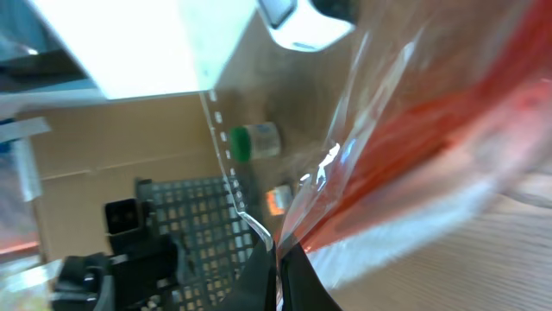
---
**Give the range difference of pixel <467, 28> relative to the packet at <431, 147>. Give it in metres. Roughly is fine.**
Just about -0.03 m.

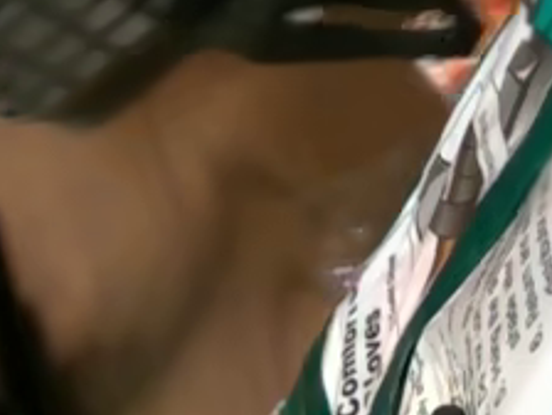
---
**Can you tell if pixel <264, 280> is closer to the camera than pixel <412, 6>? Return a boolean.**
False

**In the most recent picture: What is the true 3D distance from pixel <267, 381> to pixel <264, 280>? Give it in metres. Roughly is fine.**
Approximately 0.06 m.

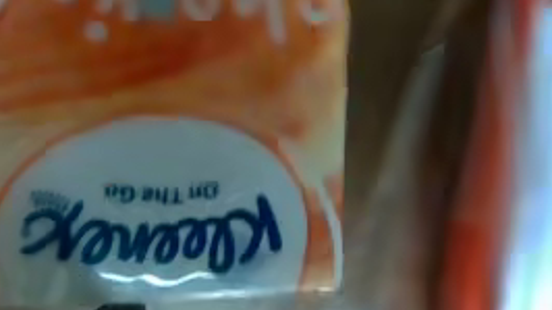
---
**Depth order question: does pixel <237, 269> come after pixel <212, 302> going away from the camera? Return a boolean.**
False

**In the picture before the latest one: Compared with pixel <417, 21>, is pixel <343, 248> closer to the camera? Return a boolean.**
False

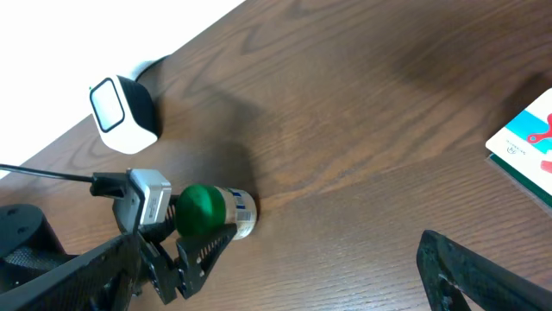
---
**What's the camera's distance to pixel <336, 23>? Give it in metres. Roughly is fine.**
It's roughly 0.38 m from the lens.

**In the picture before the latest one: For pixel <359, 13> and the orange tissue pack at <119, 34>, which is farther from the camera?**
Probably pixel <359, 13>.

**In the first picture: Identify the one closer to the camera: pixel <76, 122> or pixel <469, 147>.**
Looks like pixel <469, 147>.

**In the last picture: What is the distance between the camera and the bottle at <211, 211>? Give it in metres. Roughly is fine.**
0.30 m.

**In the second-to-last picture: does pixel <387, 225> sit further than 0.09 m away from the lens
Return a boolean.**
True

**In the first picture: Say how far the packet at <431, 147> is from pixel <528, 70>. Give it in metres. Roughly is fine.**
Looks like 0.08 m.

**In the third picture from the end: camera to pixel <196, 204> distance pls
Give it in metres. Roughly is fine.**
0.52 m.

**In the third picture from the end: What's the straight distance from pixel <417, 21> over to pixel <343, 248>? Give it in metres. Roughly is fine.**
approx 0.20 m

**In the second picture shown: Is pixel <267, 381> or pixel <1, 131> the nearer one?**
Pixel <267, 381> is nearer.

